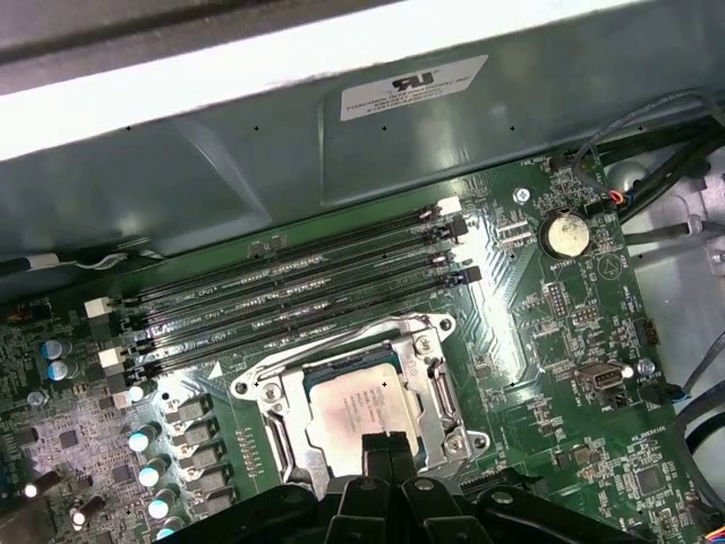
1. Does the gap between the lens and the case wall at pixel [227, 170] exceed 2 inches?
yep
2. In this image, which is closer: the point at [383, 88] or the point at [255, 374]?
point at [383, 88]
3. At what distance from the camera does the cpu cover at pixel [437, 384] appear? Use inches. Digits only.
7.7
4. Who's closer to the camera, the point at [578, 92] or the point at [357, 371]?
point at [578, 92]
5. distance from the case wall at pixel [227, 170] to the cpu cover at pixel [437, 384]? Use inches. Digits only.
5.2
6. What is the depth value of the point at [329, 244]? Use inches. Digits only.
7.8
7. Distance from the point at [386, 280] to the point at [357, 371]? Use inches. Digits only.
1.6
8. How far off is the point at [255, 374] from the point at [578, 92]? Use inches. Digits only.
6.2
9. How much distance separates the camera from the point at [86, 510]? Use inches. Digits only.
7.0
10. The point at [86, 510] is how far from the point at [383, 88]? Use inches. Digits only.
7.7
